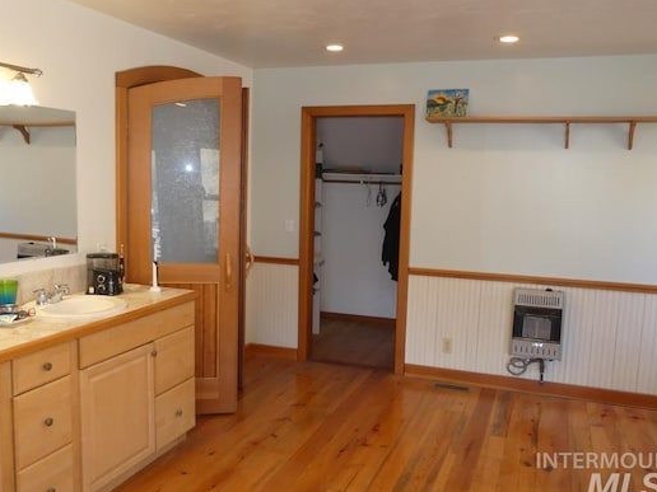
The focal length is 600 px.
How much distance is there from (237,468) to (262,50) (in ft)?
8.91

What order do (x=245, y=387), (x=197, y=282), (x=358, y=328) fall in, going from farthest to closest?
1. (x=358, y=328)
2. (x=245, y=387)
3. (x=197, y=282)

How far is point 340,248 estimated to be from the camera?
644 centimetres

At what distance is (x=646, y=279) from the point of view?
4.13m

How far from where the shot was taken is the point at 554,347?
4.24m

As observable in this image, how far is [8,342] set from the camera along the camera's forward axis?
7.42ft

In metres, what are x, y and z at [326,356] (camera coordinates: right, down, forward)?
(-0.02, 0.95, 5.21)

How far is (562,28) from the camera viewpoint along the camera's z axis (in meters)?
3.40

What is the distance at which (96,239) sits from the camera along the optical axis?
337 centimetres

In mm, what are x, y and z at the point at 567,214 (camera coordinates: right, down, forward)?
(1670, -223, 4261)

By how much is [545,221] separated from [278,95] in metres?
2.30

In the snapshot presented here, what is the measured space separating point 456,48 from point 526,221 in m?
1.32

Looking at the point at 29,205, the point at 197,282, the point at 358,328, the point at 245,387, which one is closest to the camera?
the point at 29,205

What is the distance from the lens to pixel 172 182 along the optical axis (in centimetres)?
369

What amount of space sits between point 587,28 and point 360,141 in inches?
123

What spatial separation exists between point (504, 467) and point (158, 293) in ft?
6.85

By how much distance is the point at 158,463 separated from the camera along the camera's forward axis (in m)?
3.15

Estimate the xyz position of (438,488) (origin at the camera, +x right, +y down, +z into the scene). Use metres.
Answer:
(0.54, 1.20, 3.02)

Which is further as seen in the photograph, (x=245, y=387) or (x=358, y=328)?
(x=358, y=328)

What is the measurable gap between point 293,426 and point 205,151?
69.5 inches

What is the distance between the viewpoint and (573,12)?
10.0 ft

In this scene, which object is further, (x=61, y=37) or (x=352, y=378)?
(x=352, y=378)

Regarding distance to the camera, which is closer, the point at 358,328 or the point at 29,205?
the point at 29,205
